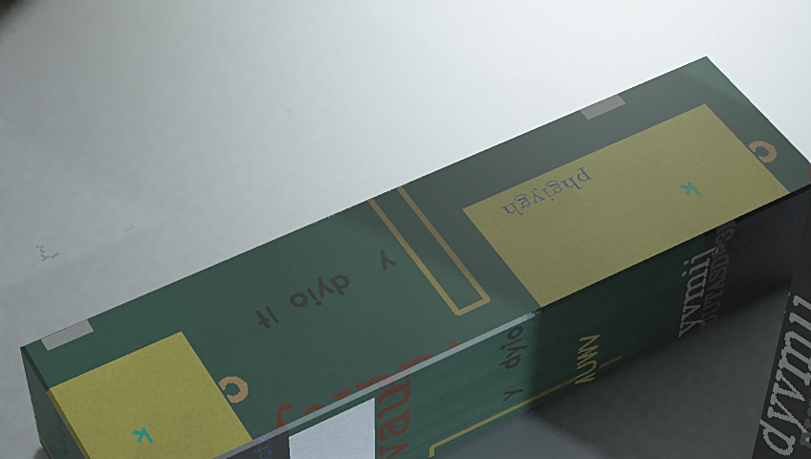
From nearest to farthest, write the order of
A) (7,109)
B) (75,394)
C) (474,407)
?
1. (75,394)
2. (474,407)
3. (7,109)

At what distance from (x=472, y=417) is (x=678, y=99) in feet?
0.294

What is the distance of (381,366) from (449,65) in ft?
0.429

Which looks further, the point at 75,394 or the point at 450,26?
the point at 450,26

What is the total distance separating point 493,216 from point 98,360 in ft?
0.299

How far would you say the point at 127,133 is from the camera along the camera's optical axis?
20.47 inches

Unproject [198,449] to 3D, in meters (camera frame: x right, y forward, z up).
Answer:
(-0.041, 0.414, -0.044)

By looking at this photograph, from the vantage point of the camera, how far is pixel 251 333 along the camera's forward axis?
1.422ft

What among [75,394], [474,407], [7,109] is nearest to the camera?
[75,394]

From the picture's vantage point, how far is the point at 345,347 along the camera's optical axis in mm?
431

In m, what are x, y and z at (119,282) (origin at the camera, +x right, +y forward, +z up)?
(-0.067, 0.488, -0.012)

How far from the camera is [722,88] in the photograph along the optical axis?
0.482 m

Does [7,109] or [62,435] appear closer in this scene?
[62,435]

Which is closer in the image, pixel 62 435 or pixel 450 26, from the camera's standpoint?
pixel 62 435

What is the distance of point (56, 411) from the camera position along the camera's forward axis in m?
0.422

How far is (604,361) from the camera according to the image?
1.531ft

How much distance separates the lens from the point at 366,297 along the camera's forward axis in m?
0.440

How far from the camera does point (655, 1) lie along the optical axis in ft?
1.817

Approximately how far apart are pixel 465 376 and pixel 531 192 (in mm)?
47

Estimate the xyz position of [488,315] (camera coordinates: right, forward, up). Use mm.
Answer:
(17, 437, -18)

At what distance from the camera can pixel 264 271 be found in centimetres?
44.5

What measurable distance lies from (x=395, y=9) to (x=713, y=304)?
129mm
